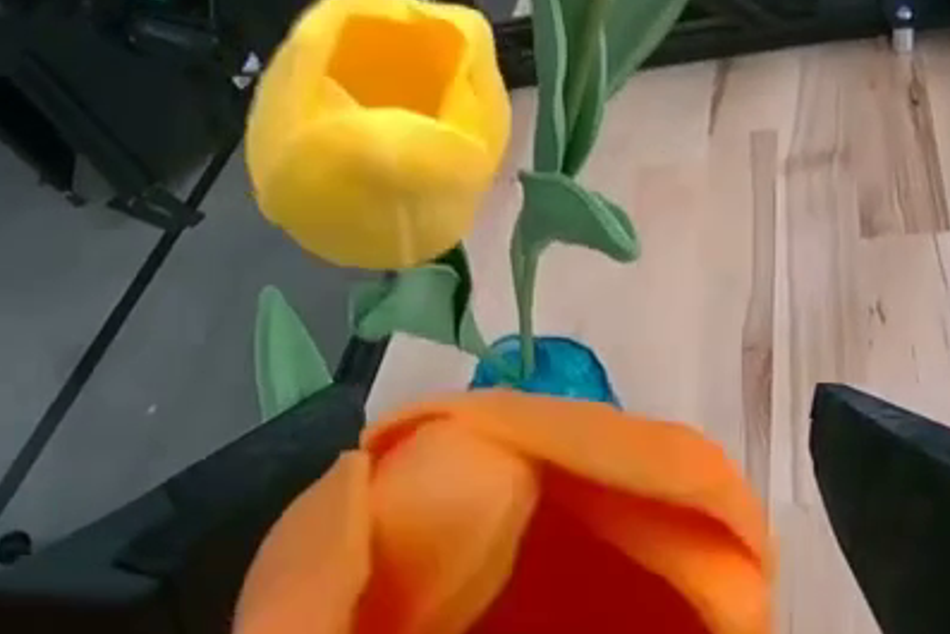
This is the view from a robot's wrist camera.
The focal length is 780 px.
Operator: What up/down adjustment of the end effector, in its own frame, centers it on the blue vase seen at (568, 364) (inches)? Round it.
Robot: down 3 inches
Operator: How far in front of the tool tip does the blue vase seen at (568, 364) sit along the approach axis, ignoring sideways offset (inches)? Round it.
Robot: 7 inches
